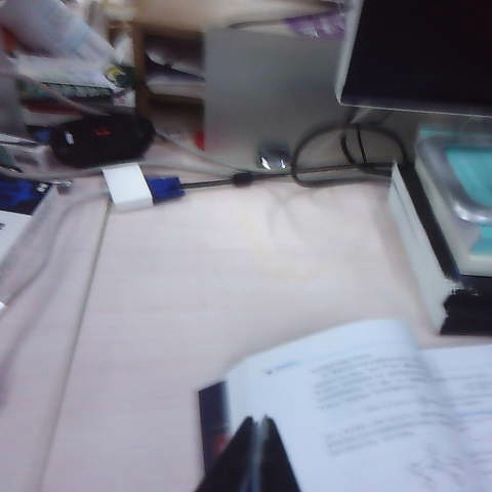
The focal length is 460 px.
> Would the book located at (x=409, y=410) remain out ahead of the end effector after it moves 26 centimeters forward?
No.
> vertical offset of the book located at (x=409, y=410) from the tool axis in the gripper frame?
It's 16.3 centimeters down.
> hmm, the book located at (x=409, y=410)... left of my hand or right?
For the book located at (x=409, y=410), it's right.
